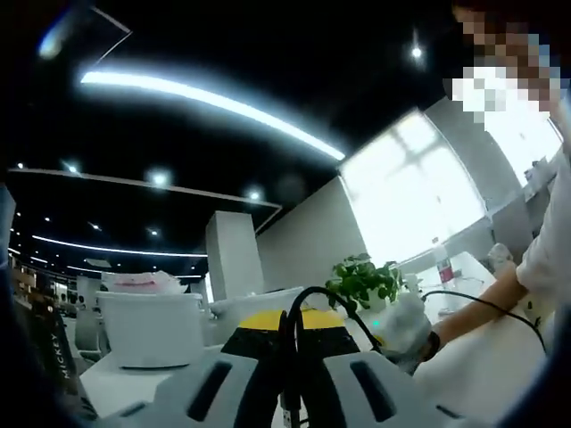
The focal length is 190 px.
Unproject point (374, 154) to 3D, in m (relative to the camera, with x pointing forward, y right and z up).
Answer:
(2.628, 1.285, 0.978)

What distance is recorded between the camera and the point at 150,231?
3405 millimetres

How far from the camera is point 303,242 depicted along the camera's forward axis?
3584 millimetres

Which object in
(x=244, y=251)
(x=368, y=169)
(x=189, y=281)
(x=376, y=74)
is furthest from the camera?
(x=189, y=281)

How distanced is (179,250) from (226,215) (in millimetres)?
2303

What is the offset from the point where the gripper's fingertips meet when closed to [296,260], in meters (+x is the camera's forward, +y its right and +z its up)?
(3.536, 0.096, -0.809)

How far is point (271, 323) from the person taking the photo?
8.5 centimetres

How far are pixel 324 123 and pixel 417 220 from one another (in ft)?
5.914

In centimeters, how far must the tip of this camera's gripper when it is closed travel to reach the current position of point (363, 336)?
56.9

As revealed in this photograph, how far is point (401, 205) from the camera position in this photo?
2.260 metres

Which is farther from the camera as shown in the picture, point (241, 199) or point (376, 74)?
point (241, 199)

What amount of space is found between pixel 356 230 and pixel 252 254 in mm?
1807

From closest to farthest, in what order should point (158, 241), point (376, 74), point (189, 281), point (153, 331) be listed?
point (153, 331) → point (376, 74) → point (158, 241) → point (189, 281)

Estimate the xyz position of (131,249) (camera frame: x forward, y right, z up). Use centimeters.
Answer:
(363.6, -431.1, -85.7)

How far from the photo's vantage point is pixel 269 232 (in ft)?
14.782

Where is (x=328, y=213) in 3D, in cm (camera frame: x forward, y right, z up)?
(320.4, 63.4, 6.6)

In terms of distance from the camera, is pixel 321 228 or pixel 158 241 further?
pixel 158 241

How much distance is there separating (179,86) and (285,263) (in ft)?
11.771

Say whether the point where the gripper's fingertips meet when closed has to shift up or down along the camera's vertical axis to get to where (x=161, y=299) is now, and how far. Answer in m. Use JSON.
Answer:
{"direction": "down", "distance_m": 0.225}

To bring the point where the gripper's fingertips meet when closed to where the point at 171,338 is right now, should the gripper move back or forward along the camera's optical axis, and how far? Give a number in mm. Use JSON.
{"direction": "forward", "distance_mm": 322}

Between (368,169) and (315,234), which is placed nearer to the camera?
(368,169)

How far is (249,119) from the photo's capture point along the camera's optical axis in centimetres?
209.1

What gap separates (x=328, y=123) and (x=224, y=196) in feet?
6.689

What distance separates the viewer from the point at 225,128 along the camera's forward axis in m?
2.103

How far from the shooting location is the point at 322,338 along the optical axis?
0.070 m

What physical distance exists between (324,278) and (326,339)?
3.202 meters

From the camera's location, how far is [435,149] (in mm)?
1867
